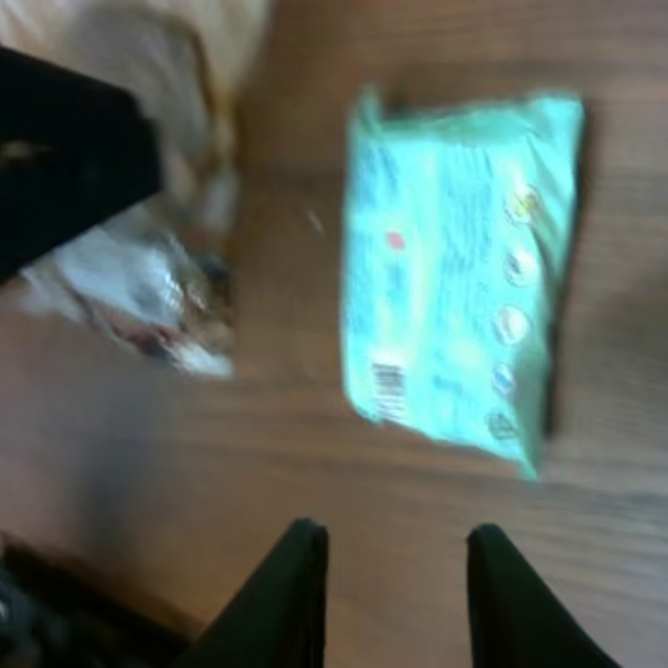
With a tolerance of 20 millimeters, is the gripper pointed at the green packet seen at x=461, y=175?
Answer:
No
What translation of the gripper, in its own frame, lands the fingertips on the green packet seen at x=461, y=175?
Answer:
Right: 14 millimeters; up: 39 millimeters; forward: 110 millimeters
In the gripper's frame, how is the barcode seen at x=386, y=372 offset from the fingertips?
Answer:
Left: 10 millimeters; down: 34 millimeters; forward: 122 millimeters
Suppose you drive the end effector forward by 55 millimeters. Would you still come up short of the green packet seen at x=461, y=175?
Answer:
Yes
